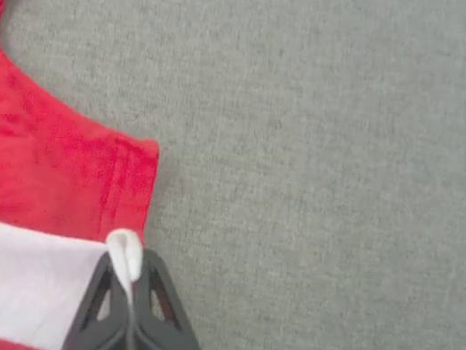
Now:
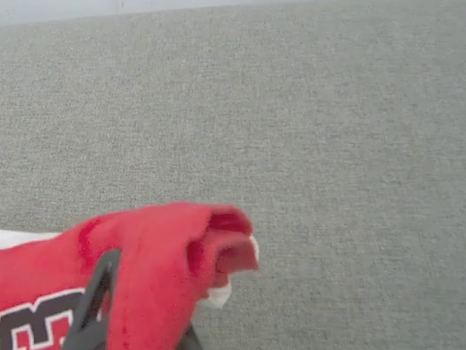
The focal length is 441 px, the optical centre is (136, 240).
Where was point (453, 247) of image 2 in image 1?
[403, 36]
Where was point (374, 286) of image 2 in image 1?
[327, 51]
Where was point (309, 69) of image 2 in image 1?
out of view
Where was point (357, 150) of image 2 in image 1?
out of view
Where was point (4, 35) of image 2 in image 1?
out of view
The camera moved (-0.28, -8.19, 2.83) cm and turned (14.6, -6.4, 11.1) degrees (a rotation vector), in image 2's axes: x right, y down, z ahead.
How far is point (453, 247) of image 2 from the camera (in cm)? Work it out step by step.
Same point in image 1: (403, 36)
Lens distortion: small
With the camera's turn undone = (403, 36) rotated by (-14.6, 6.4, -11.1) degrees = (411, 102)
Disparity in y = 102 - 247 = -145 px
Pixels from centre = 102 - 240 = -138 px
Depth = (focal length · move down - pixels from centre · move ahead) / disparity = (441 · (-8.19) - (-138) · 2.83) / (-145) = (-3611.79 - (-390.54)) / (-145) = -3221.25 / (-145) = 22.2 cm
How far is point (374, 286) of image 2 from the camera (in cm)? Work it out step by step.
Same point in image 1: (327, 51)
Lens distortion: small
With the camera's turn undone = (327, 51) rotated by (-14.6, 6.4, -11.1) degrees = (341, 131)
Disparity in y = 131 - 286 = -155 px
Pixels from centre = 131 - 240 = -109 px
Depth = (focal length · move down - pixels from centre · move ahead) / disparity = (441 · (-8.19) - (-109) · 2.83) / (-155) = (-3611.79 - (-308.47)) / (-155) = -3303.32 / (-155) = 21.3 cm
